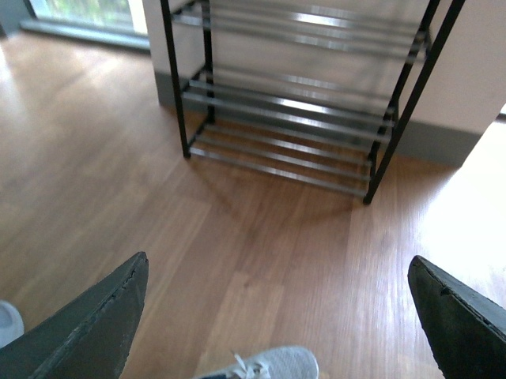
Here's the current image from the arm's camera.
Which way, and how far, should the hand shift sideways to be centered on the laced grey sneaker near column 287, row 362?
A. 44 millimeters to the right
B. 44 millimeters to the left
A. 44 millimeters to the right
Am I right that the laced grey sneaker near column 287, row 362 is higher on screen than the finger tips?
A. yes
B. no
B. no
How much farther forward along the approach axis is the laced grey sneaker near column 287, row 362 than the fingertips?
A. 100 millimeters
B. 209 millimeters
B. 209 millimeters
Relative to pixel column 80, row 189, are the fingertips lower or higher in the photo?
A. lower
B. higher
A. lower
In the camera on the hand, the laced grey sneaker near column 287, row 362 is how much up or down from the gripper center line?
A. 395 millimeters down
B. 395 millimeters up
A. 395 millimeters down
